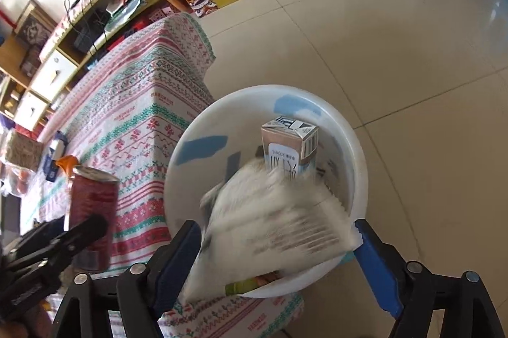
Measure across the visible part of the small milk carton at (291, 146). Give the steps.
Physical size: about 5.5 cm
Opposite edges: (261, 142), (316, 150)
Size in the image = sqrt((316 - 261)^2 + (150 - 142)^2) = 56 px
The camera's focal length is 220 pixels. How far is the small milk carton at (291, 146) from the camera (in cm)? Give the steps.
Depth = focal length * physical size / size in the image = 220 * 5.5 / 56 = 21.6 cm
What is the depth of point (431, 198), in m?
0.40
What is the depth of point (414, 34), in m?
0.53
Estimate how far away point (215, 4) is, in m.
0.78
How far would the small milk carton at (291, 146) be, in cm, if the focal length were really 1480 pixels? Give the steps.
Depth = focal length * physical size / size in the image = 1480 * 5.5 / 56 = 145.4 cm
